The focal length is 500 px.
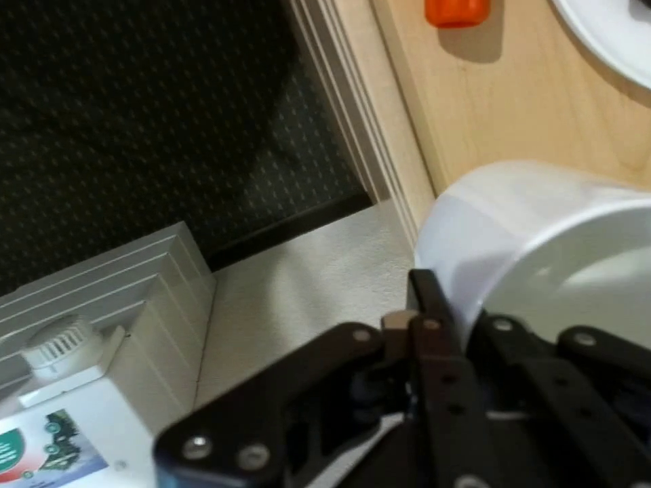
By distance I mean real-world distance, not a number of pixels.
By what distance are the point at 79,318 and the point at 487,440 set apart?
0.48 meters

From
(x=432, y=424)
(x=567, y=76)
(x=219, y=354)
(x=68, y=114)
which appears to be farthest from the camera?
(x=68, y=114)

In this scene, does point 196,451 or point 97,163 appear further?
point 97,163

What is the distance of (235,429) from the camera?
0.09m

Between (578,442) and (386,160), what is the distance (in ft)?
0.86

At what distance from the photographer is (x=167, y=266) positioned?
69.6 centimetres

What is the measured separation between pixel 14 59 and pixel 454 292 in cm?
101.4

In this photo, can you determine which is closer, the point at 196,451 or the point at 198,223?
the point at 196,451

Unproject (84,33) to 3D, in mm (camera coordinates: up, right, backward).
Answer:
(369, -421, -900)

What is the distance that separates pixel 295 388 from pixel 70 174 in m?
1.02

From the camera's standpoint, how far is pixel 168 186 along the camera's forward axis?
100.5 centimetres

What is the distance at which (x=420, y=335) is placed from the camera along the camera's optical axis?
0.12 m

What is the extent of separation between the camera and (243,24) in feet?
2.98

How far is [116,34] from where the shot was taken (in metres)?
0.91

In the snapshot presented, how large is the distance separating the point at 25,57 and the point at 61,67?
0.06 meters

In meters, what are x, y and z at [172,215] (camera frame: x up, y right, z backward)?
(0.058, -0.308, -1.027)

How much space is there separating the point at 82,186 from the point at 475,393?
1.04m

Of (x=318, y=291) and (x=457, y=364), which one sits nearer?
(x=457, y=364)

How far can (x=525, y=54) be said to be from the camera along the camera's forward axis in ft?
0.82

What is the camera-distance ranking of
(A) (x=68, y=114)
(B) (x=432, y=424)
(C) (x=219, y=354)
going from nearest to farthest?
(B) (x=432, y=424) < (C) (x=219, y=354) < (A) (x=68, y=114)

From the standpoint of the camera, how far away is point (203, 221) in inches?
40.80

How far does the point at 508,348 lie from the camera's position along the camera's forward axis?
0.11 m

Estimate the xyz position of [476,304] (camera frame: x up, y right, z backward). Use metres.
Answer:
(-0.017, 0.042, -0.136)
